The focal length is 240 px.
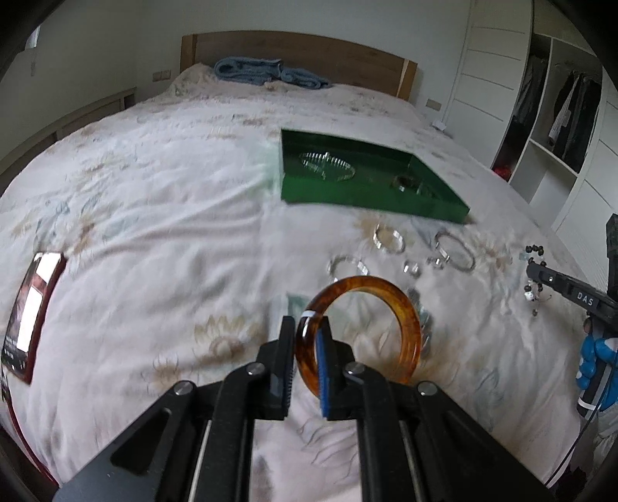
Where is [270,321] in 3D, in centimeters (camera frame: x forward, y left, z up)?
(17.5, 2.7, -4.7)

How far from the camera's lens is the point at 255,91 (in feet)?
3.584

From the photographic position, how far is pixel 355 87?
4.346 feet

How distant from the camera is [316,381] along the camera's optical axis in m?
0.104

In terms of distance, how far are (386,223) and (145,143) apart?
20.30 inches

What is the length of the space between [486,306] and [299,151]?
0.394 metres

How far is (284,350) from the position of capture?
0.303 feet

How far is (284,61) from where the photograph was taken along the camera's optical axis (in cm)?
128.2

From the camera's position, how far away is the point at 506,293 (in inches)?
9.27

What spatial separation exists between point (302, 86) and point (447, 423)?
164.0 centimetres

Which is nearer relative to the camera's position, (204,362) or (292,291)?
(204,362)

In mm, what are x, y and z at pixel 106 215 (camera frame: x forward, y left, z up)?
(222, 257, 58)

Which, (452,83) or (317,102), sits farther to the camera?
(452,83)

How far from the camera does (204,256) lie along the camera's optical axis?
20.3 centimetres

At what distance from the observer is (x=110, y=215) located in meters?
0.222

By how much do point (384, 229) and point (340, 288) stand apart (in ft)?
0.565

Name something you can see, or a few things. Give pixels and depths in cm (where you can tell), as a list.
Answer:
- wooden headboard (309, 58): 128.0 cm
- open wardrobe (560, 128)
- red case (33, 317)
- blue folded towel (267, 73): 111.7 cm
- amber bangle (402, 305)
- green tray (371, 201): 29.2 cm

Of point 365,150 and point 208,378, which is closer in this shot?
point 208,378
